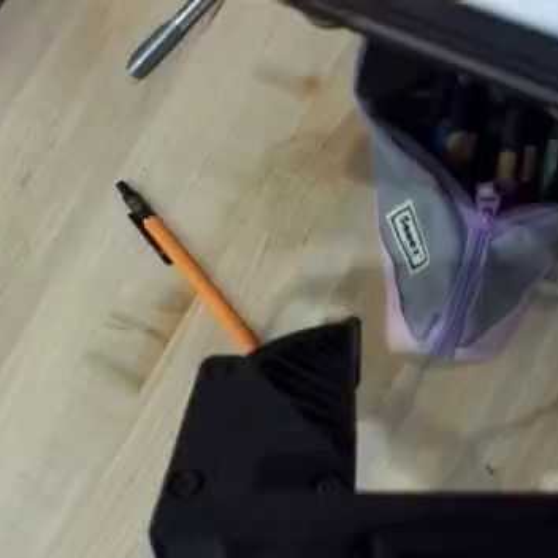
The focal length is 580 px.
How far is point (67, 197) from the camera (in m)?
0.398
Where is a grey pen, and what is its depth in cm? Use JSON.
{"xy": [170, 32], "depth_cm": 39.1}
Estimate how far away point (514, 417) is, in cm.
36.6
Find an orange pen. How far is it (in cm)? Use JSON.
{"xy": [173, 254], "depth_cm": 38.1}
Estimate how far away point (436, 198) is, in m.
0.296
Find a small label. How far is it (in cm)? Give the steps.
Pixel: (403, 221)
Endpoints: (398, 206), (422, 268)
Size in the image = √((422 - 398)² + (268 - 206)²) = 66 px
True size ≈ 3.7 cm
Distance = focal length × true size / size in the image = 580 × 3.7 / 66 = 32.5 cm
